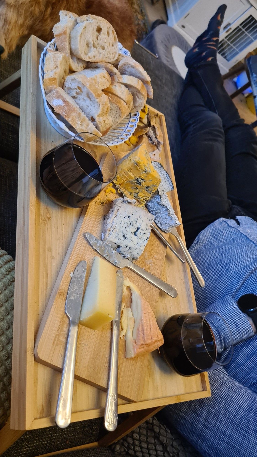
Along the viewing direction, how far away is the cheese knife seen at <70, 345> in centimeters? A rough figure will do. It's 40 cm away.
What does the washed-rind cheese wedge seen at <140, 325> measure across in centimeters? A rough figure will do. Probably around 5 cm.
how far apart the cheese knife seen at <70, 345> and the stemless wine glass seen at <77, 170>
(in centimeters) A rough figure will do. It's about 21 cm.
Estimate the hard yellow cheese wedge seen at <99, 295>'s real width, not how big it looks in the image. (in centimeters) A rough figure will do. Around 4 cm, I'd say.
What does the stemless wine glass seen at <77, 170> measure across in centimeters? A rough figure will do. Just about 10 cm.
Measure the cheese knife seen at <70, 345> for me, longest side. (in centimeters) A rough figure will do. Somewhere around 20 cm.
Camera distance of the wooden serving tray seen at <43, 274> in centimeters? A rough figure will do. Around 43 cm.
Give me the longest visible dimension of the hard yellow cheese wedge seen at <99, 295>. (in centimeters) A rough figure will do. Maybe 9 cm.
